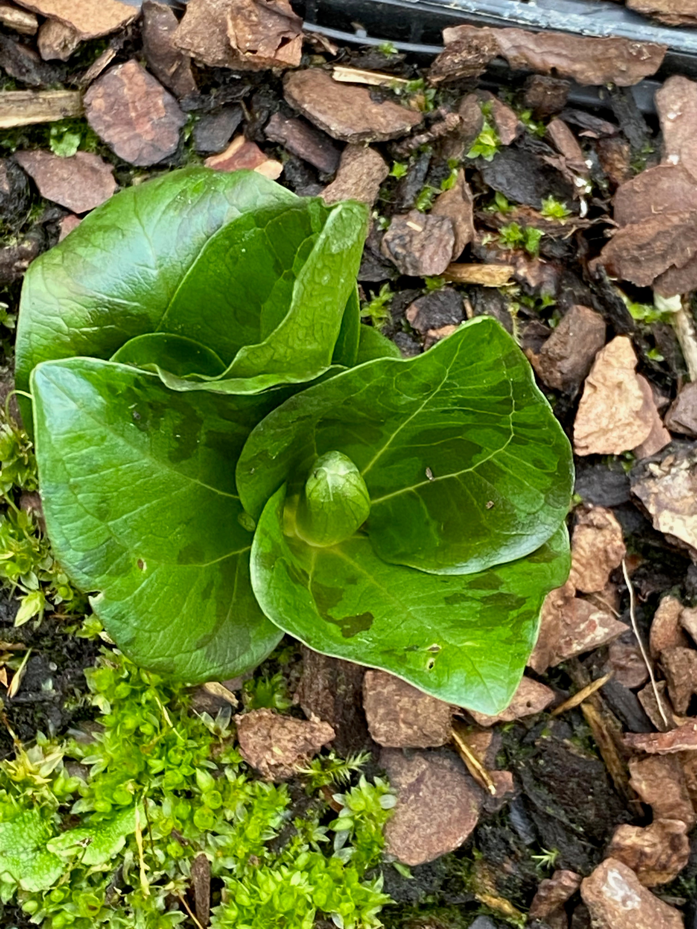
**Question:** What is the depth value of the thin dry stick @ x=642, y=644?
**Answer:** 26.2 cm.

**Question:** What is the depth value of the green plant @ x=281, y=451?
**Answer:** 22.2 cm.

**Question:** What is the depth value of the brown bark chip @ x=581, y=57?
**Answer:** 27.3 cm.

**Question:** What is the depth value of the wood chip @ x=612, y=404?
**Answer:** 26.3 cm.

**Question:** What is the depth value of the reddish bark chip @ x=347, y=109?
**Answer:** 26.6 cm.

